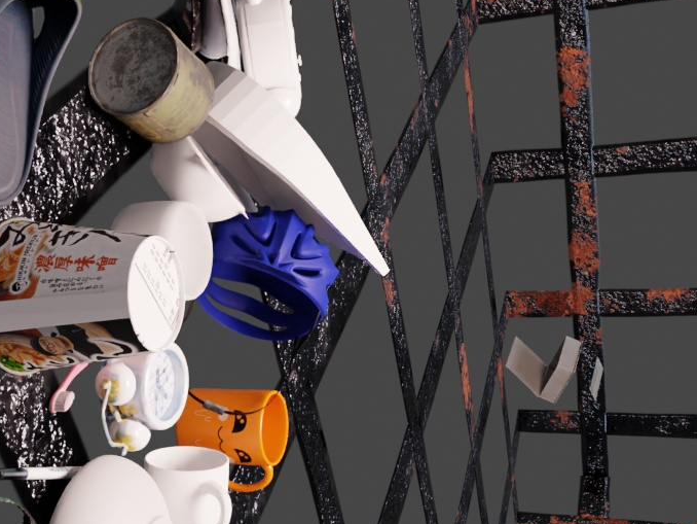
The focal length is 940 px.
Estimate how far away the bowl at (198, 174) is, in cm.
92.2
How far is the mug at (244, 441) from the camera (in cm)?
99.4
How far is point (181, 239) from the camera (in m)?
0.85
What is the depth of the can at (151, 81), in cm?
84.4
